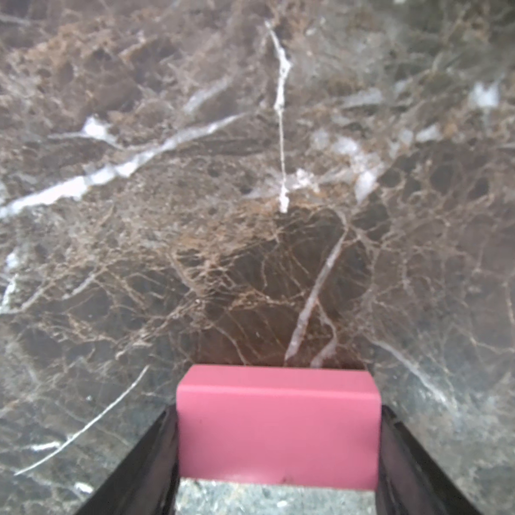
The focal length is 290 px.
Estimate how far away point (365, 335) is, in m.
0.098
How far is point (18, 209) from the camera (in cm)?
10.0
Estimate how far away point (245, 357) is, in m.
0.100
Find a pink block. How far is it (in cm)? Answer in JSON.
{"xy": [271, 424], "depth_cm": 8.6}
